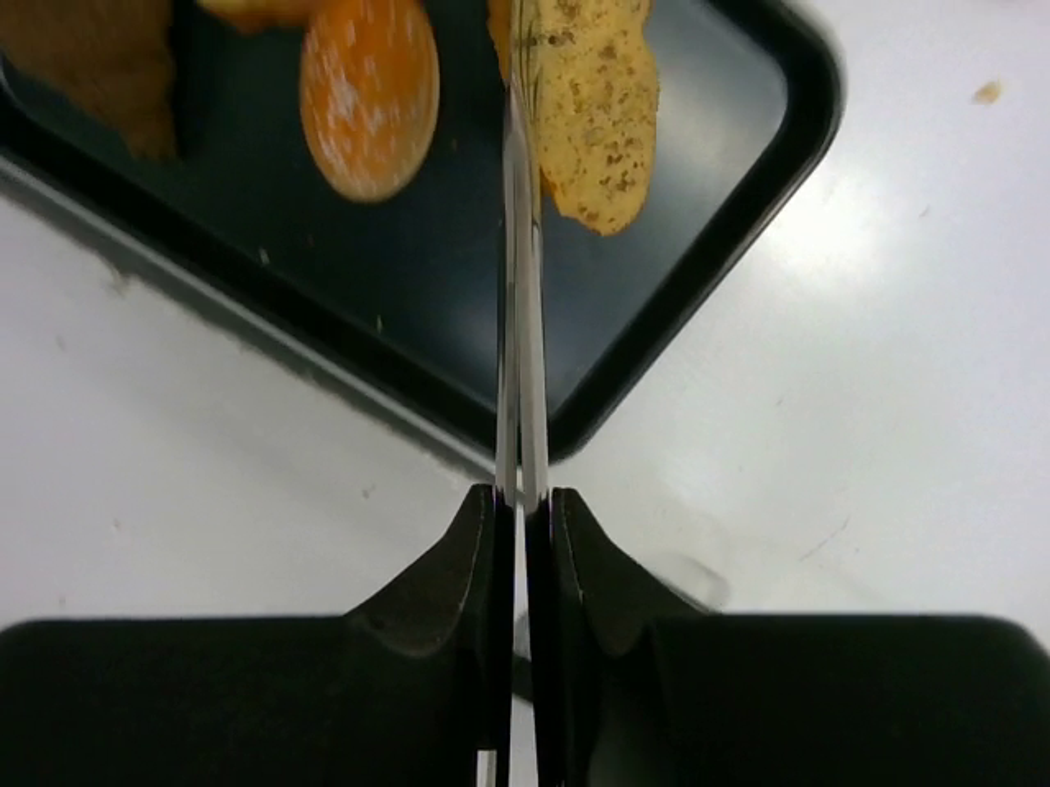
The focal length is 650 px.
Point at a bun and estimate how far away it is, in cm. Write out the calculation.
Position in the image: (368, 90)
Edge pixels: (301, 101), (438, 101)
Apparent size = 438 - 301 = 137 px
Actual size ≈ 5.5 cm
Depth = focal length * actual size / apparent size = 650 * 5.5 / 137 = 26.1 cm
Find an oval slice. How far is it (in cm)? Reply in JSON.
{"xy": [598, 100], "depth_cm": 19.9}
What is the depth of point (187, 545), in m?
0.389
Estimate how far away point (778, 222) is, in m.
0.302
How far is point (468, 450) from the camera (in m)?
0.357
